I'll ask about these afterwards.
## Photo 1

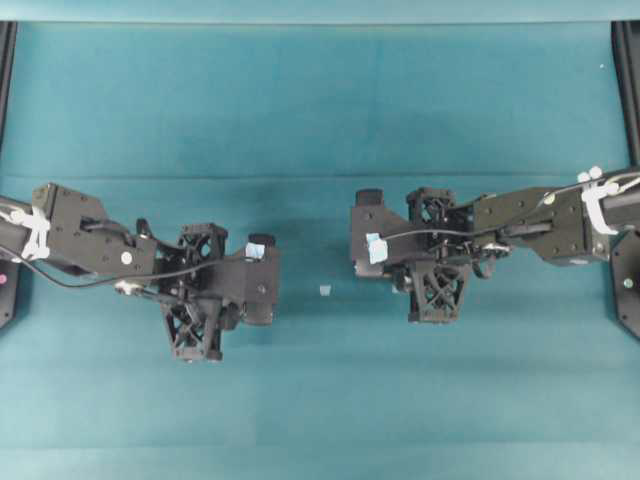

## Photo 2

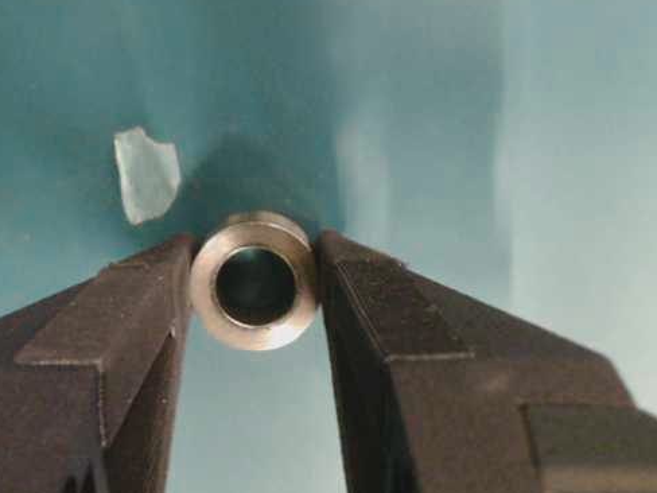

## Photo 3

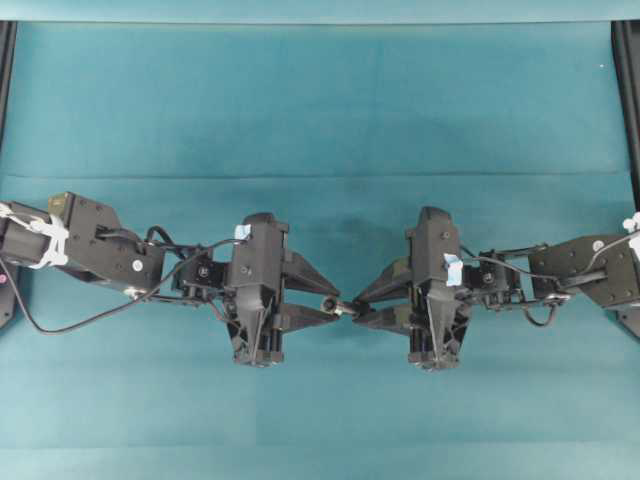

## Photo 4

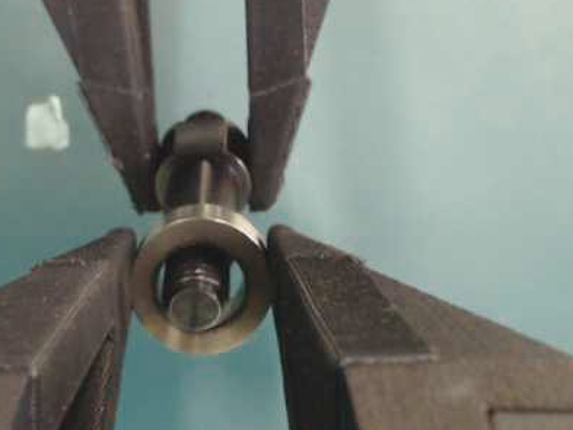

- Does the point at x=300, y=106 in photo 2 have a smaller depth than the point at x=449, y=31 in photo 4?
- Yep
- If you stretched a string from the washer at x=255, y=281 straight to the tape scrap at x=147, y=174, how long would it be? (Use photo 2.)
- 3.2cm
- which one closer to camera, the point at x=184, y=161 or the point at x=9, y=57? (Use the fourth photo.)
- The point at x=184, y=161
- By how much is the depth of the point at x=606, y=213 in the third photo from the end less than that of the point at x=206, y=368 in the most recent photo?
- 6.3cm
